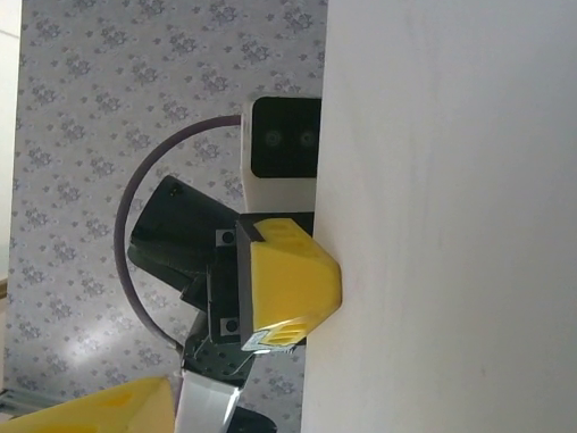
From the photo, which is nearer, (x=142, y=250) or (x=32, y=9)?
(x=142, y=250)

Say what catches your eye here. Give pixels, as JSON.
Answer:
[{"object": "sheet", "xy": [484, 227]}]

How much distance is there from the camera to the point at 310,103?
0.22 meters

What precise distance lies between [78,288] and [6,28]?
5.791 ft

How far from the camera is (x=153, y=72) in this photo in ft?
2.56

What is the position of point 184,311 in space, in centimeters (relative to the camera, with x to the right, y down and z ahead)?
(-19.4, 17.8, 82.0)

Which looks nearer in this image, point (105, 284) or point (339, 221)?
point (339, 221)

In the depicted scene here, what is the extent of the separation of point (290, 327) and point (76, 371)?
2.783 ft

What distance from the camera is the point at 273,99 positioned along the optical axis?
0.718 feet

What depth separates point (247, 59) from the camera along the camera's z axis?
755mm

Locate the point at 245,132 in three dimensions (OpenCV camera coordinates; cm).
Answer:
(-2.1, -4.2, 22.4)

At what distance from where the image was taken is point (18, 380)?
2.886 feet

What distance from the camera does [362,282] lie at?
0.14 m

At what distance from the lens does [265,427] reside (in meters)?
0.51

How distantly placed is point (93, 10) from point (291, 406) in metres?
0.80

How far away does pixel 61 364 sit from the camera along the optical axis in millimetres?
862

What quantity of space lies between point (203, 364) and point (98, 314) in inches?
22.59

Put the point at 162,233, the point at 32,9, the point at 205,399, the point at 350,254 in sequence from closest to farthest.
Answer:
1. the point at 350,254
2. the point at 162,233
3. the point at 205,399
4. the point at 32,9
